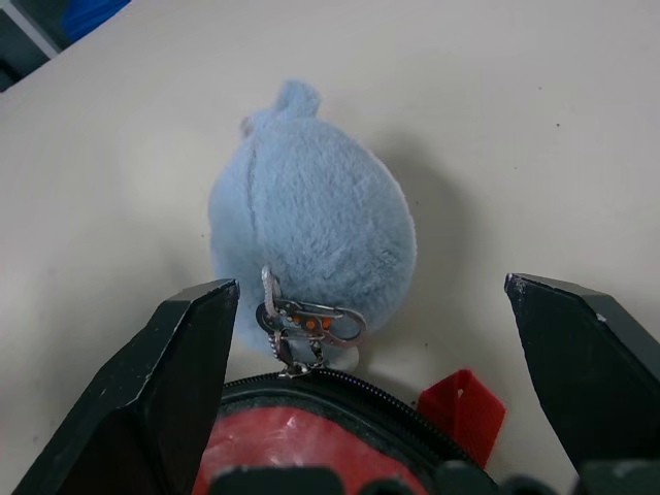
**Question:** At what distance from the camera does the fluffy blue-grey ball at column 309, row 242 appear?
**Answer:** Roughly 11.1 cm.

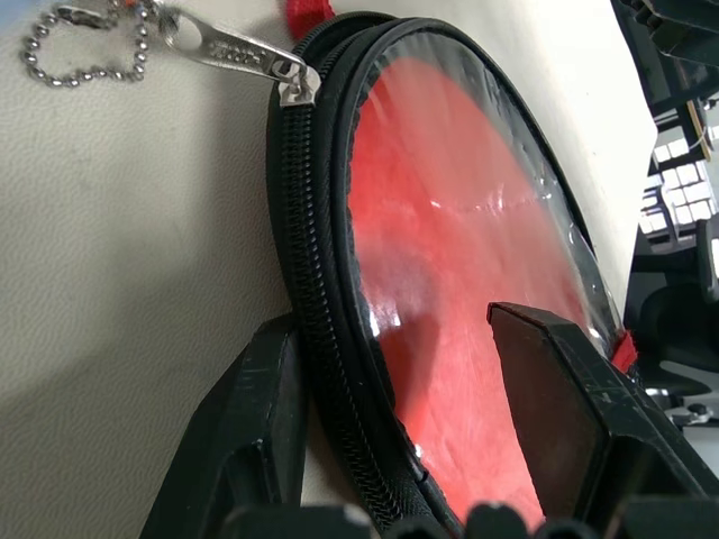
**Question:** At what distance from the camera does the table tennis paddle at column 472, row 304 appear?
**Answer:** Roughly 13.7 cm.

